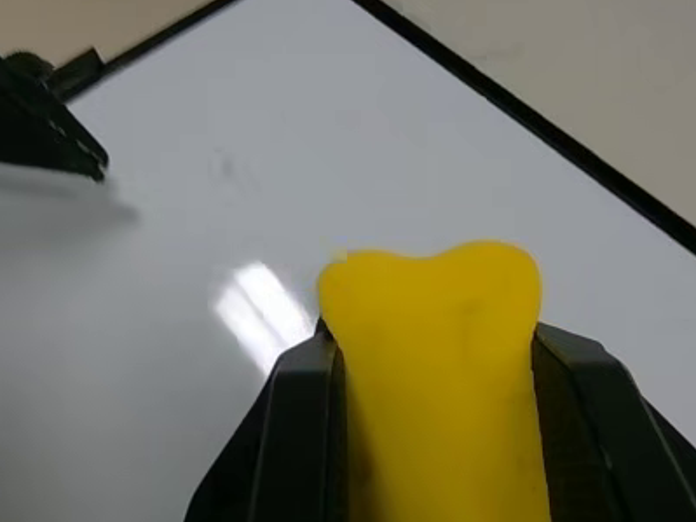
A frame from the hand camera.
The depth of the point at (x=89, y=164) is 130 millimeters.
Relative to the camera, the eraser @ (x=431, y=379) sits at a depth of 95 millimeters.
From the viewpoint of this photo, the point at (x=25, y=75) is 131 millimeters away.
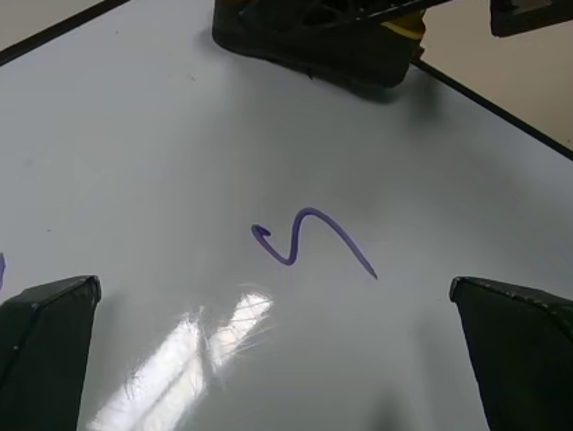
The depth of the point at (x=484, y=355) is 95 millimeters.
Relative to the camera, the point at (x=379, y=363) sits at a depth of 128 millimeters.
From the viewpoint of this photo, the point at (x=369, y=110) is 191 millimeters away.
